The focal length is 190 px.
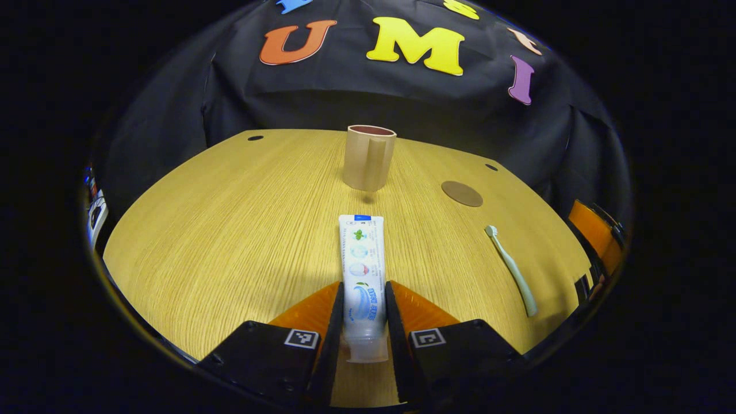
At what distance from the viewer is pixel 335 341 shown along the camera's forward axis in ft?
0.224

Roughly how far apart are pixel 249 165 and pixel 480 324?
465 millimetres

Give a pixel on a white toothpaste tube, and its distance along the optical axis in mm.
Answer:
(361, 269), 135 mm

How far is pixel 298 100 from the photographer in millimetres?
551

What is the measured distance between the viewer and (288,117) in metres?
0.599

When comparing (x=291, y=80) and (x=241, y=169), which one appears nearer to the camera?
(x=241, y=169)

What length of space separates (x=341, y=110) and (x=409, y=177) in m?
0.438

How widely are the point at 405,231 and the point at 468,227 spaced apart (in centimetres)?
11.9

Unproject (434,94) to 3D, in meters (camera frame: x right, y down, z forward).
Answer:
(0.257, -0.488, 0.517)

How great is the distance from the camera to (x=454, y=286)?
0.175 meters

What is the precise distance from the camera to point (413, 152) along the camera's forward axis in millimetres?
536

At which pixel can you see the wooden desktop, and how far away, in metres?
(241,230), 0.196 metres

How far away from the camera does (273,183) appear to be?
0.298 meters

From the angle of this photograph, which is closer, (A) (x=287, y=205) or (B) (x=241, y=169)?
(A) (x=287, y=205)

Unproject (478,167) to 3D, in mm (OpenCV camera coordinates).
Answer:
(399, -170, 546)

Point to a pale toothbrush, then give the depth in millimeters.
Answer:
[513,268], 187 millimeters

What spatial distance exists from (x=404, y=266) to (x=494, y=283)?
0.131 m

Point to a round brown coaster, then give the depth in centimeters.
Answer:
(462,194), 36.2 centimeters

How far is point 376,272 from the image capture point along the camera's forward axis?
0.135 meters

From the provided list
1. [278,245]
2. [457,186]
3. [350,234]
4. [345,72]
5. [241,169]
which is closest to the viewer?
[350,234]

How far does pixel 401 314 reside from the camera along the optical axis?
3.67 inches

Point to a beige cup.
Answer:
(370,156)
